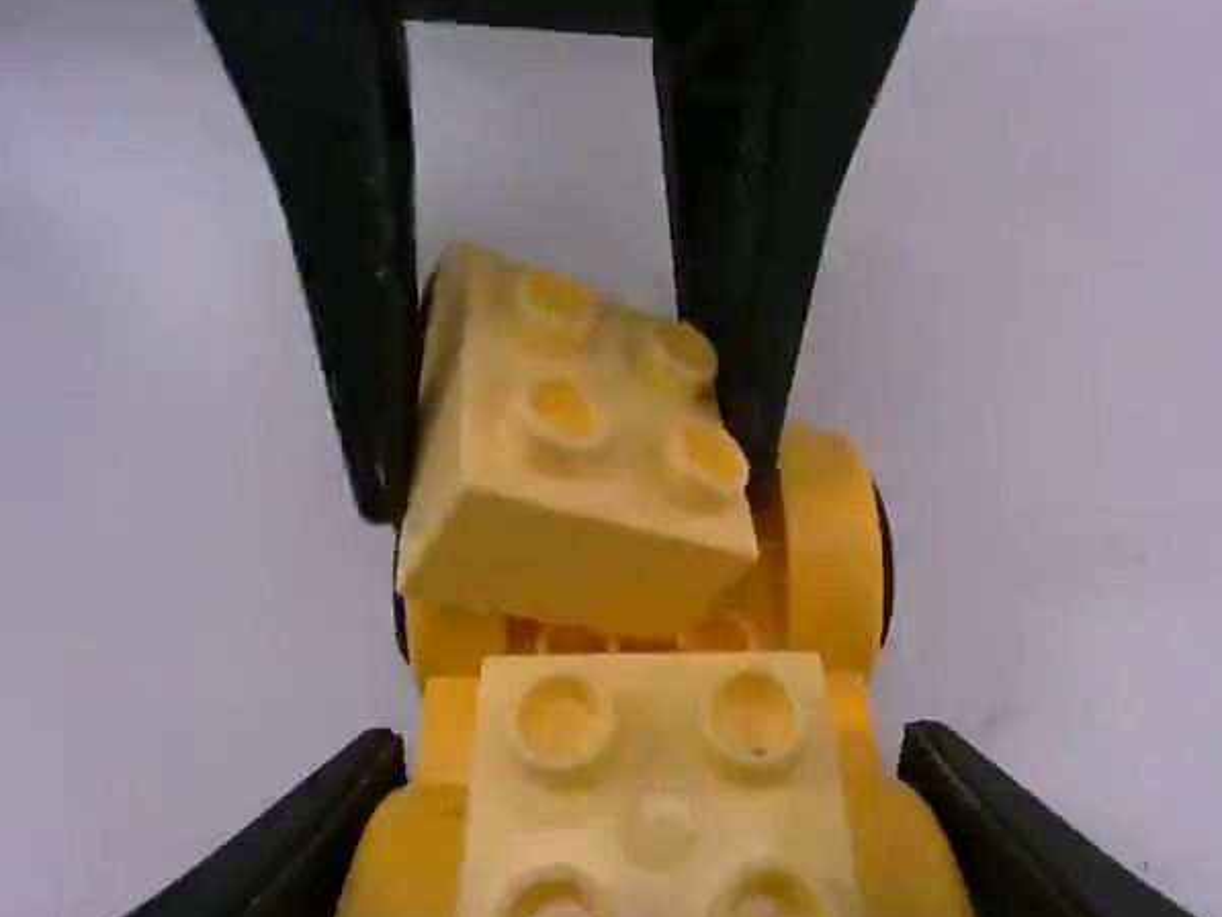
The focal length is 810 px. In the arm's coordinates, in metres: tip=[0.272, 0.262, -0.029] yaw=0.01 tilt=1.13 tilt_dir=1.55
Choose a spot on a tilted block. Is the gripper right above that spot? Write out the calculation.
Tilted block: pixel (568, 439)
Spot straight below the gripper: (661, 772)
Error right in the image ≈ -0.011 m
Error up in the image ≈ 0.020 m
Image right, in the arm's axes = (cos(yaw), sin(yaw)) = (cos(0.01), sin(0.01)) = (1.000, 0.010)
Image up, in the arm's axes = (-sin(yaw), cos(yaw)) = (-0.010, 1.000)
Move = error right * image right + error up * image up = -0.011 * (1.000, 0.010) + 0.020 * (-0.010, 1.000) = (-0.011, 0.020) m
New position = tip + move = (0.272, 0.262) + (-0.011, 0.020) = (0.261, 0.282) m
Length of the move = sqrt((-0.011)^2 + 0.020^2) = 0.023 m
Lined up (within 0.02 m)? 0.023 >= 0.02, so no
